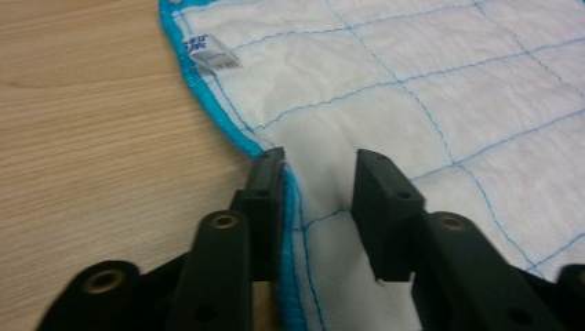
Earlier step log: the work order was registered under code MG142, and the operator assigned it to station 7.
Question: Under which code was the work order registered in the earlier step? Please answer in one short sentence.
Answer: The work order was registered under code MG142.

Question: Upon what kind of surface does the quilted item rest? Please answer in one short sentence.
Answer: The quilted item rests on a light wooden surface.

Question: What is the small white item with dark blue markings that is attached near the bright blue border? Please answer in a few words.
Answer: A fabric tag

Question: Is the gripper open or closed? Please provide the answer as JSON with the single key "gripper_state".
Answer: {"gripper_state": "open"}

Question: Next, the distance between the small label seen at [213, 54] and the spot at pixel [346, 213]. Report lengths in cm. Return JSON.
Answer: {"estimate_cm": 9.7}

